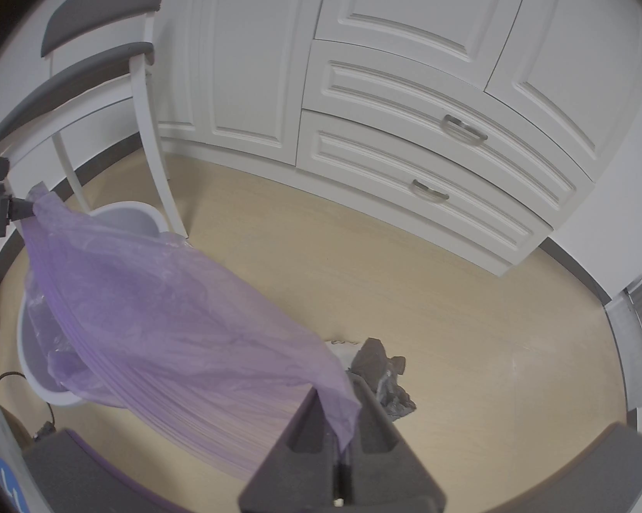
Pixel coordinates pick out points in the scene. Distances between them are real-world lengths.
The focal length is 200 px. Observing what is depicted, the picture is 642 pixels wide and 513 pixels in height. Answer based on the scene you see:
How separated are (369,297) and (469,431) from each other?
14.65 inches

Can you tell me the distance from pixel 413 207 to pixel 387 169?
0.135m

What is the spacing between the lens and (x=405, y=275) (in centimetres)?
49.7

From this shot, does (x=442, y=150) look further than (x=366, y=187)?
No

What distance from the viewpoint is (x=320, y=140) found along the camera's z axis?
1.712 ft

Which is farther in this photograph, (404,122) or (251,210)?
(251,210)

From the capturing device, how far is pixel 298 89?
1.444 ft

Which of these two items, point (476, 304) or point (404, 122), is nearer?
point (404, 122)

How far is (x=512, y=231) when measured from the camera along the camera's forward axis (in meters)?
0.435

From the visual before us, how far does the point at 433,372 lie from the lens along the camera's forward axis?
333 mm

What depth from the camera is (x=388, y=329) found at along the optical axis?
389mm

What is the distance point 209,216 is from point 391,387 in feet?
1.931

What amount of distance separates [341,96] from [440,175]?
1.044ft

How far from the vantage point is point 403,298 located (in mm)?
447

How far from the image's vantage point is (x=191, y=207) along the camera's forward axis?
0.553m

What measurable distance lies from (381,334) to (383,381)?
0.701ft

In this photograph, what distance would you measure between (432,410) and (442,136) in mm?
592

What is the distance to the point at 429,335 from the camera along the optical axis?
0.389 m

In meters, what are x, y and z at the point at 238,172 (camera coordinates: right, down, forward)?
(-0.314, -0.317, 0.707)

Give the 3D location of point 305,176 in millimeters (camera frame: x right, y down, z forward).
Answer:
(-51, -257, 630)

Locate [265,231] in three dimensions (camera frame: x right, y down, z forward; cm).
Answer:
(-14.6, -6.8, 52.6)
